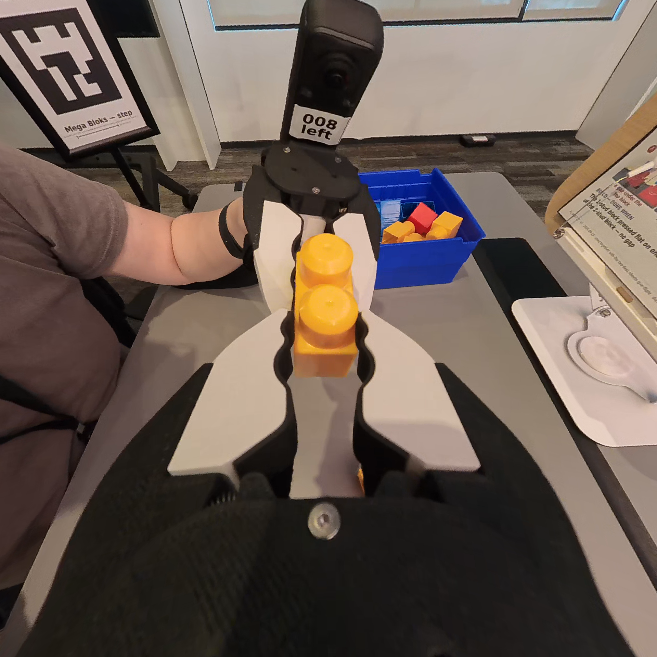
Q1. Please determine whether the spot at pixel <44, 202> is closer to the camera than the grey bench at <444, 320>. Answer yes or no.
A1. yes

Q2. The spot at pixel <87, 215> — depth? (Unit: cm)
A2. 31.2 cm

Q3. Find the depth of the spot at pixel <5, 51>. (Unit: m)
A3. 0.547 m

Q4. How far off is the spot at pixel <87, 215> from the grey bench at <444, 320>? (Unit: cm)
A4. 48.4 cm

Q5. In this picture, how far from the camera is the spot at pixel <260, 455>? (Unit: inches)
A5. 2.6 in

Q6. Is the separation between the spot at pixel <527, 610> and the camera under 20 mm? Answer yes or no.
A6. no

